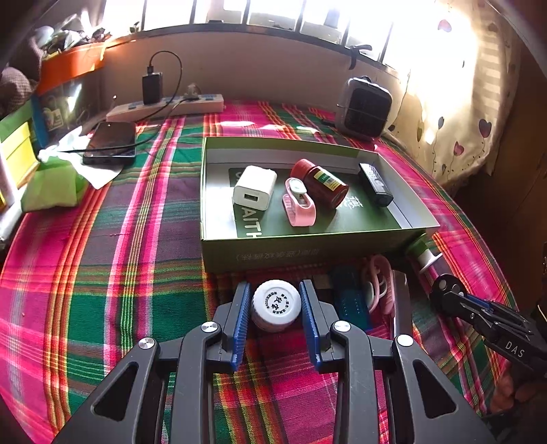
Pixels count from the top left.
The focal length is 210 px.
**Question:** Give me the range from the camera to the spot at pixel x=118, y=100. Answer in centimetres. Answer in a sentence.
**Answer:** The camera is separated from the spot at pixel x=118, y=100 by 37.8cm.

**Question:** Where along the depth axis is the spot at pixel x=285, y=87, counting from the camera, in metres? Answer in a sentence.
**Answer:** Along the camera's viewing axis, the spot at pixel x=285, y=87 is 0.476m out.

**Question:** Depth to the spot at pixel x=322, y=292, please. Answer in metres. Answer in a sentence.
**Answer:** The camera is separated from the spot at pixel x=322, y=292 by 0.138m.

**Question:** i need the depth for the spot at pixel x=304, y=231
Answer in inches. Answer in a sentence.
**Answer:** In camera coordinates, the spot at pixel x=304, y=231 has a depth of 7.2in.

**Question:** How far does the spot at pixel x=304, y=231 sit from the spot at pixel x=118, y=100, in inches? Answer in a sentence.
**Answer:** A straight line from the spot at pixel x=118, y=100 to the spot at pixel x=304, y=231 would be 24.1in long.

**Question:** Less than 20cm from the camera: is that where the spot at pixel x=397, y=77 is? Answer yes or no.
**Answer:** no

